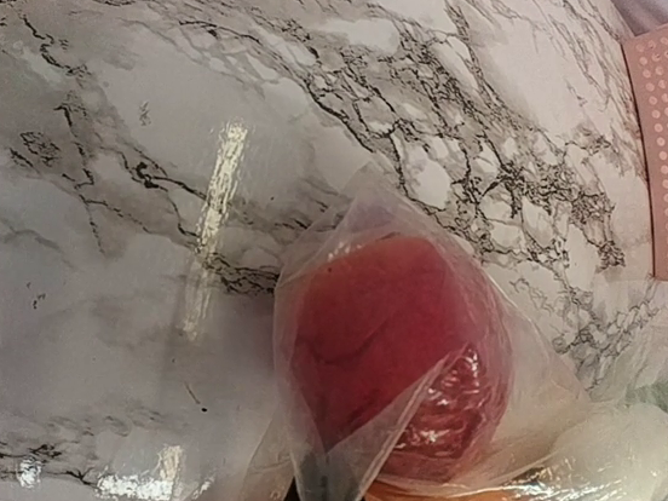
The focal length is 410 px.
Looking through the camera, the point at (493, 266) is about 7.8 in away.
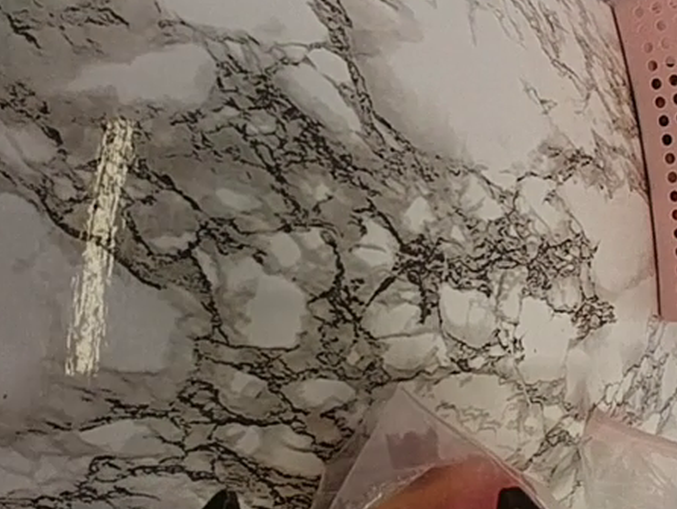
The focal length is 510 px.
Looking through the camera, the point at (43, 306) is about 4.1 in away.
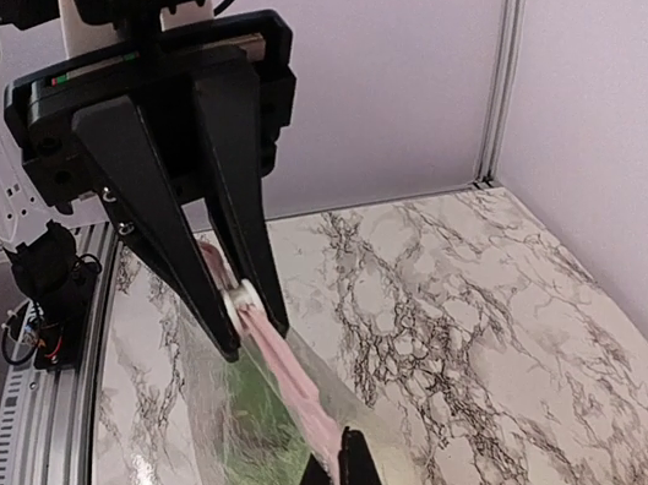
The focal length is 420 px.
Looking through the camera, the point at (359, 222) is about 26.8 in away.
